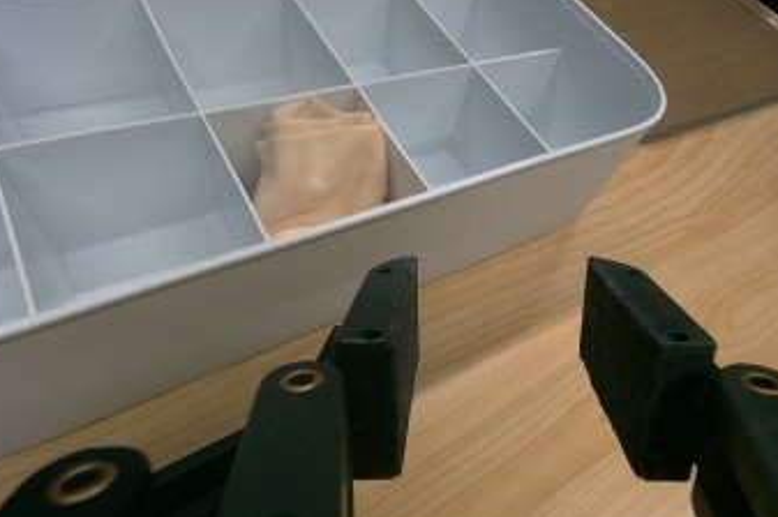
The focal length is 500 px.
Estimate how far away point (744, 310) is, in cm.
27.2
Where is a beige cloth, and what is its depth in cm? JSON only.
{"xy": [324, 144], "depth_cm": 18.7}
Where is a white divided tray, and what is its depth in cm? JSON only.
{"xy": [146, 58], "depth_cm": 22.7}
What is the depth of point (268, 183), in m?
0.19
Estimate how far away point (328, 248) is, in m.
0.15
